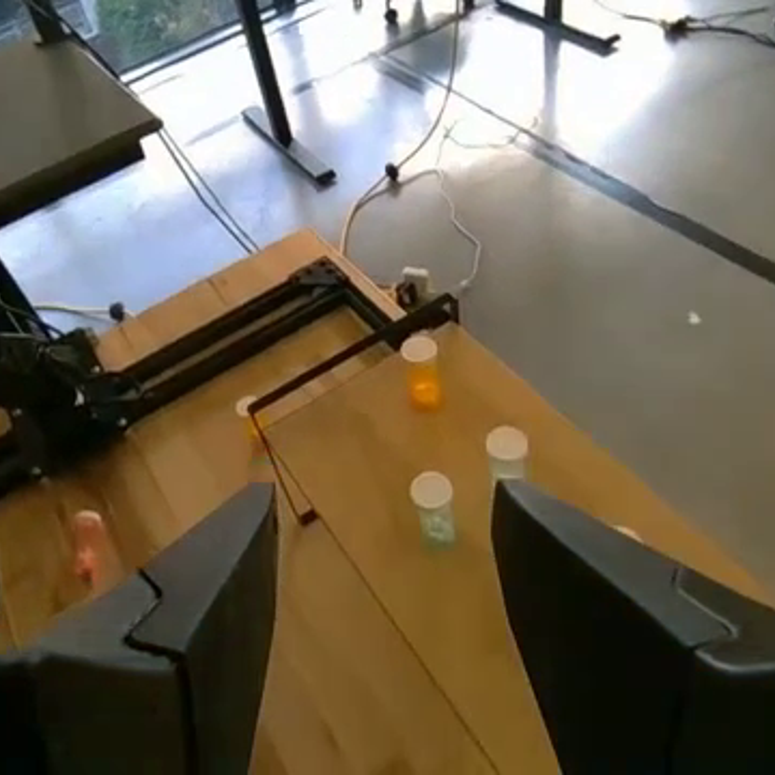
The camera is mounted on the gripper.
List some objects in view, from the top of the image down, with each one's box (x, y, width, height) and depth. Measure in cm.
1. clear bottle with white cap: [484, 424, 46, 60]; 45.1 cm
2. clear bottle with white cap: [409, 471, 47, 76]; 43.9 cm

